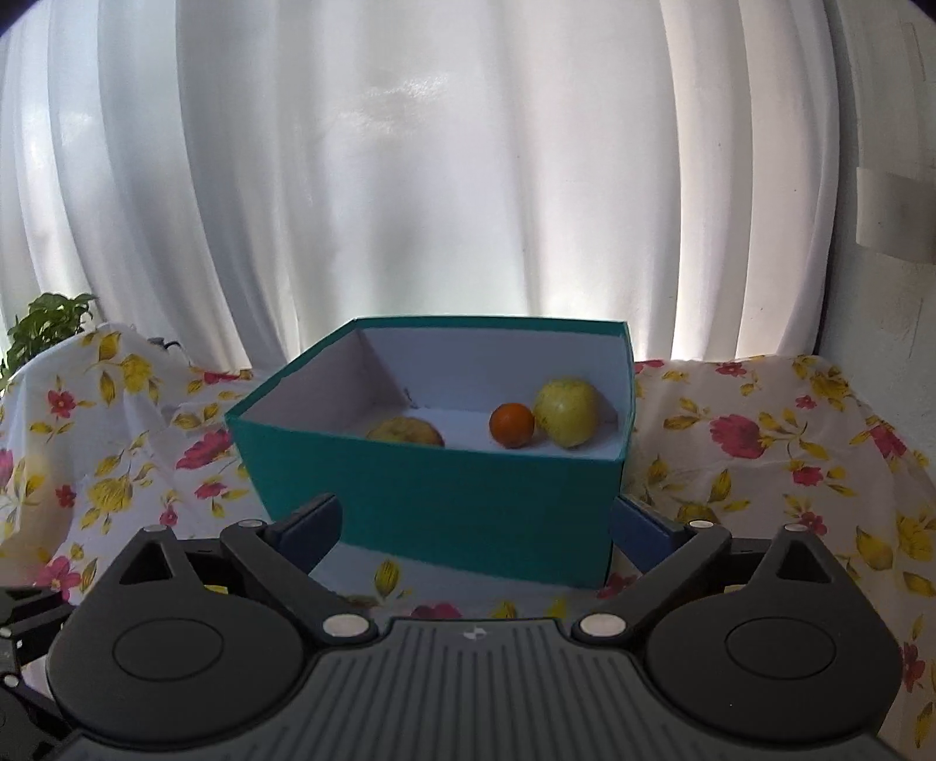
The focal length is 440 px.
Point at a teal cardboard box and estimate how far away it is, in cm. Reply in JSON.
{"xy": [469, 503], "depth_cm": 24.9}
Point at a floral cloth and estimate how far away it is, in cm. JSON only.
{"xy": [115, 439], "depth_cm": 41.4}
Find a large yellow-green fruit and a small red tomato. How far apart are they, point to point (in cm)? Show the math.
Large yellow-green fruit: pixel (567, 403), depth ~ 37.4 cm
Small red tomato: pixel (512, 424), depth ~ 38.9 cm
Difference across the image ~ 5.1 cm
Depth difference = 38.9 - 37.4 = 1.5 cm
Distance = sqrt(difference across the image**2 + depth difference**2) = sqrt(5.1**2 + 1.5**2) = 5.3 cm
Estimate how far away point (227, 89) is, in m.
0.377
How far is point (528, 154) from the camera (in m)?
0.420
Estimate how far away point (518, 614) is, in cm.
25.1
